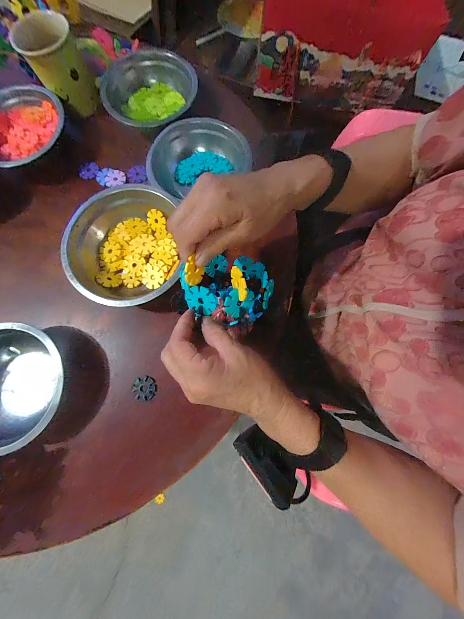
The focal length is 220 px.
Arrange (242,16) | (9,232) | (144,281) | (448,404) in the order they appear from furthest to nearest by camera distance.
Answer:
(242,16)
(9,232)
(144,281)
(448,404)

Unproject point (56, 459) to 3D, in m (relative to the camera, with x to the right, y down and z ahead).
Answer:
(-0.222, 0.191, 0.284)

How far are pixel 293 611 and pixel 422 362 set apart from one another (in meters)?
1.020

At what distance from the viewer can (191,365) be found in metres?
0.186

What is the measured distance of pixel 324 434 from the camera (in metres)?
0.200

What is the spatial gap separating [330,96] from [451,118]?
54.8 cm

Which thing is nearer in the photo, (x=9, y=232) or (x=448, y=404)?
(x=448, y=404)

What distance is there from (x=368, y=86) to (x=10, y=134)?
753 millimetres

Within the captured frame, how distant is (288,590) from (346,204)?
1.108 meters

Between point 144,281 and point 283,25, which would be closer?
point 144,281

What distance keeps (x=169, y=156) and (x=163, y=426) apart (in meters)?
0.380

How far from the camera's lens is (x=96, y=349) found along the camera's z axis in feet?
1.003

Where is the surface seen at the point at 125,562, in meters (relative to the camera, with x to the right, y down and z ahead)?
(-0.339, 0.806, 0.712)

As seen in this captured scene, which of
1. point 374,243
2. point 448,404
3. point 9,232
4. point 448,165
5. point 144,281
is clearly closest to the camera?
point 448,404

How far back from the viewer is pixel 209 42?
66.7 centimetres

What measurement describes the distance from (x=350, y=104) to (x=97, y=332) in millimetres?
810

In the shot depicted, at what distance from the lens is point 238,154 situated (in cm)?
33.3

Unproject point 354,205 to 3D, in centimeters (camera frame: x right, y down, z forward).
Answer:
(15.2, -12.9, 27.8)

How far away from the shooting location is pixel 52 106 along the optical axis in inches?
13.53

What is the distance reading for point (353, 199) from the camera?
0.270 metres

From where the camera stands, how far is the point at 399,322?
18.5cm

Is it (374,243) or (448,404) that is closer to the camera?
(448,404)

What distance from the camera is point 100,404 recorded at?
297 millimetres
